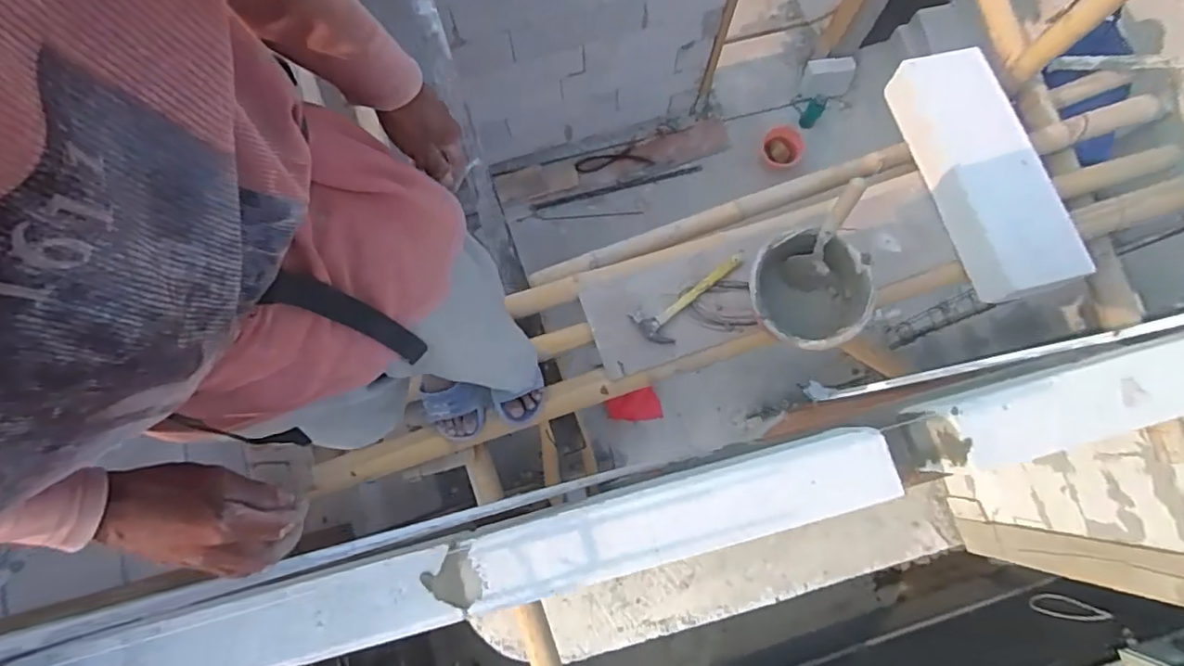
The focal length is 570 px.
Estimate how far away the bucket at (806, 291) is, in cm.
117.2
